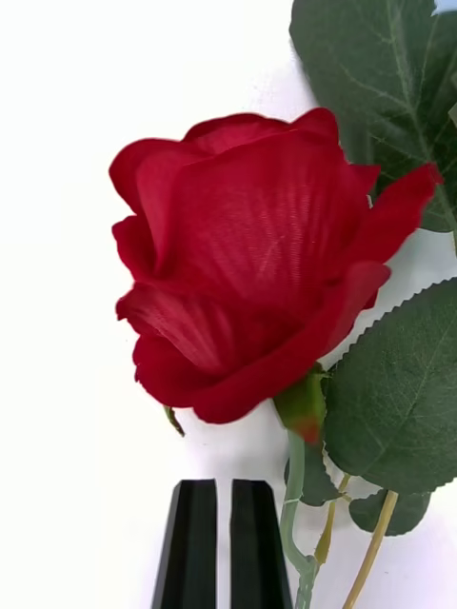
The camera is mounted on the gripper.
So how far is the point at (337, 530) from the point at (85, 171), in inches?
about 6.9 inches
So how far is the point at (99, 414) from the point at (84, 169), in inches?
about 3.5 inches
So how far is the point at (111, 13) from the point at (237, 15), in inches?
about 1.7 inches
i need the depth for the point at (237, 15)
I need it in inches.
about 5.1 inches
